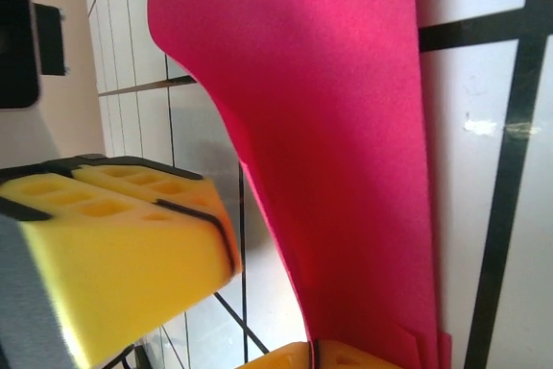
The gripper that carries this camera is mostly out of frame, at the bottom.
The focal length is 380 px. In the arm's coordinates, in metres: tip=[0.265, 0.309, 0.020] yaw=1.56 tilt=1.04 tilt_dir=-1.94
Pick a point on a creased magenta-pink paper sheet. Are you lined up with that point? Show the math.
Creased magenta-pink paper sheet: at (308, 70)
Spot straight below the gripper: (347, 352)
Offset right in the picture ≈ 0.002 m
Offset up in the picture ≈ 0.068 m
Picture right, in the arm's axes = (cos(yaw), sin(yaw)) = (cos(1.56), sin(1.56)) = (0.011, 1.000)
Picture up, in the arm's axes = (-sin(yaw), cos(yaw)) = (-1.000, 0.011)
Move = offset right * picture right + offset up * picture up = 0.002 * (0.011, 1.000) + 0.068 * (-1.000, 0.011) = (-0.068, 0.003) m
New position = tip + move = (0.265, 0.309) + (-0.068, 0.003) = (0.197, 0.312) m
Distance to move = sqrt((-0.068)^2 + 0.003^2) = 0.068 m
Lined up (within 0.02 m)? 0.068 >= 0.02, so no
